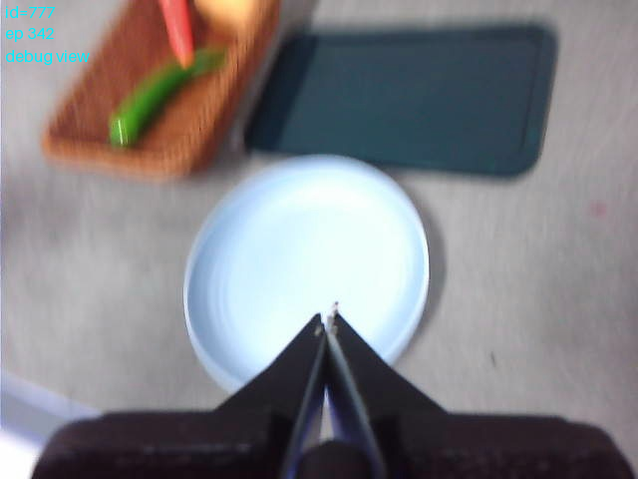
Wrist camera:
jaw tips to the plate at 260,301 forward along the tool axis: 226 millimetres
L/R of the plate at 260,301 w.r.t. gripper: left
